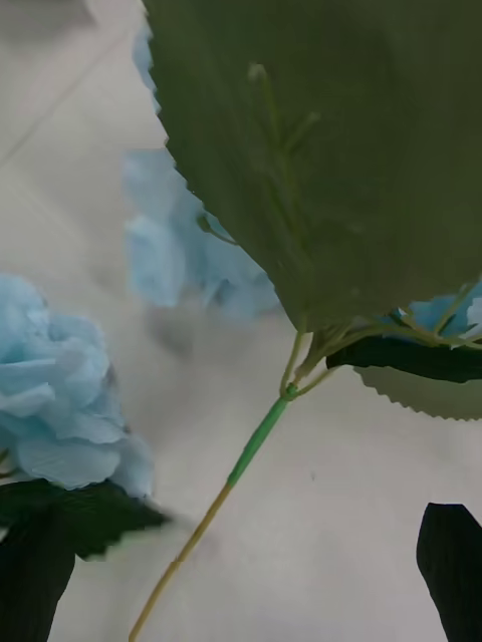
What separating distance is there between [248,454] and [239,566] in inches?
2.00

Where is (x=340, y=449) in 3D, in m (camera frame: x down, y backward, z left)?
(0.058, -0.180, -0.048)

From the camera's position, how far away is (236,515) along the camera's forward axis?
0.178m

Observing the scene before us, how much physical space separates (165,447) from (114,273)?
8.2 centimetres

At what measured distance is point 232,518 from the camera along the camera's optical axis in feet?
0.585

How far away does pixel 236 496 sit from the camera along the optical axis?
0.586ft

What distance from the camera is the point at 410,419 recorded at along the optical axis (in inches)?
7.15

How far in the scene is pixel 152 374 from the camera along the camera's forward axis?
0.179m

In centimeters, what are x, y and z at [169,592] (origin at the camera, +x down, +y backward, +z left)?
(12.3, -17.7, 3.0)

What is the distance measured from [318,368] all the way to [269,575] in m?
0.097

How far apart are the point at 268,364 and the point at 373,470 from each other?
0.069 metres

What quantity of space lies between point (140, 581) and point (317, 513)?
8.6cm

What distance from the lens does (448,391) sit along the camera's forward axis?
0.598ft

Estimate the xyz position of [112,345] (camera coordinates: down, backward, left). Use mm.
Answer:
(10, -178, 56)

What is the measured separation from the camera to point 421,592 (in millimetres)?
180

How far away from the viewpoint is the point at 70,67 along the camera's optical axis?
0.180 metres

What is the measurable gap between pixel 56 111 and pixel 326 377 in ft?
0.571

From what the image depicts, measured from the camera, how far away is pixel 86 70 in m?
0.180
